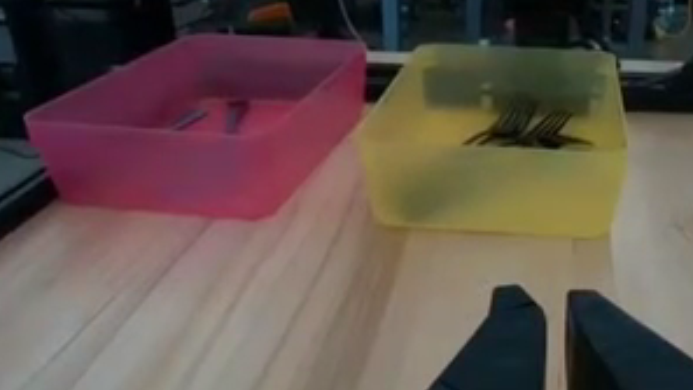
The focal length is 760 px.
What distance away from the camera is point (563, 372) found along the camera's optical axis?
1.239 ft

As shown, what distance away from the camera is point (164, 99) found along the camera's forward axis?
0.744 meters

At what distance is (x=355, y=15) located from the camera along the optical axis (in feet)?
10.165

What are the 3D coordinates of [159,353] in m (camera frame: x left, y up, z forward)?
(0.097, -0.085, 0.433)

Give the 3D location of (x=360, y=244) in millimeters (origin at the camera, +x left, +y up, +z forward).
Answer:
(-11, -33, 524)

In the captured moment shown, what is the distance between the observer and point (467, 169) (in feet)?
1.631

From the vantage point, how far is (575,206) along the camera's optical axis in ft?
1.611

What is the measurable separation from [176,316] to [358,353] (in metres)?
0.116

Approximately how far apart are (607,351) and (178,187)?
51.0 cm

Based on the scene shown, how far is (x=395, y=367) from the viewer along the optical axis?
401mm

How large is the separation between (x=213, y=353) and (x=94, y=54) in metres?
2.641

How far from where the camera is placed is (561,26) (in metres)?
0.701

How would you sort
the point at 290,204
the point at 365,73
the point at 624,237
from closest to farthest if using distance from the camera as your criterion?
the point at 624,237, the point at 290,204, the point at 365,73

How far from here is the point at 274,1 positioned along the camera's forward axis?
267.6 cm

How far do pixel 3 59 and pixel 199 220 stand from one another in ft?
8.891

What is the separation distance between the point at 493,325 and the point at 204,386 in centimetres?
33.7

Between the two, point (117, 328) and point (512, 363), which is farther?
point (117, 328)

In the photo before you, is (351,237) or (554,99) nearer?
(351,237)

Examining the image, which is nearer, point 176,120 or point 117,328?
point 117,328

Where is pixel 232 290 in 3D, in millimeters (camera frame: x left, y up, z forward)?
(67, -58, 483)

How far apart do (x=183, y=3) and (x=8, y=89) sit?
2.705 ft

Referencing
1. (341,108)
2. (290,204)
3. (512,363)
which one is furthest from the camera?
(341,108)

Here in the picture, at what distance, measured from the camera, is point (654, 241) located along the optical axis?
49.0 cm
